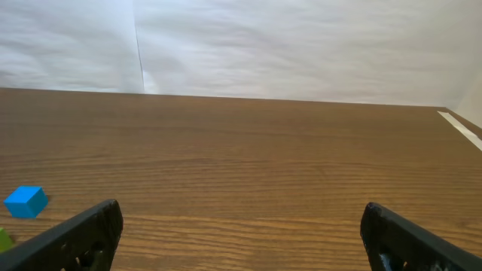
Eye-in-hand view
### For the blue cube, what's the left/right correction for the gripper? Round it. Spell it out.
twenty-five centimetres to the left

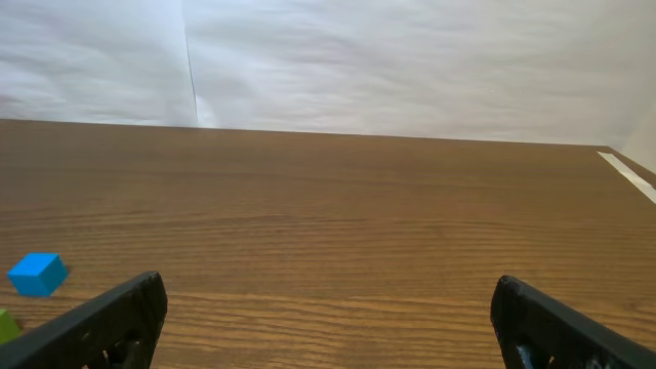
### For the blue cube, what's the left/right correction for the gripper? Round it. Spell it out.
twenty-five centimetres to the left

